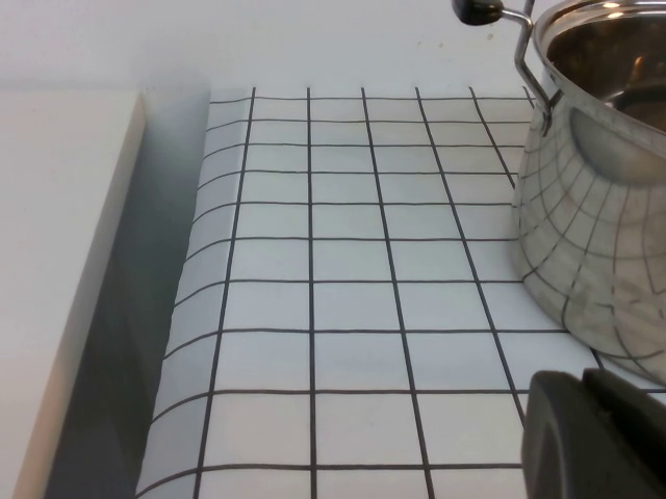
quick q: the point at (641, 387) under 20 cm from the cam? No.
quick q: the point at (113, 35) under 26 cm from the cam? No.
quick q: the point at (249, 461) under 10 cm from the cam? No.
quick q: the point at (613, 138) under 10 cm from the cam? No.
